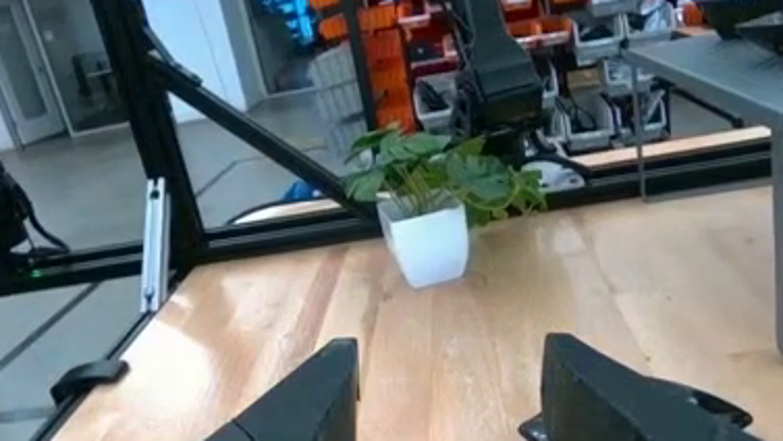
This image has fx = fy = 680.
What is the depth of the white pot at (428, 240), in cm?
56.8
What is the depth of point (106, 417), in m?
0.482
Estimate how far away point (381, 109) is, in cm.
255.7
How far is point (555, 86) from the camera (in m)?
2.172
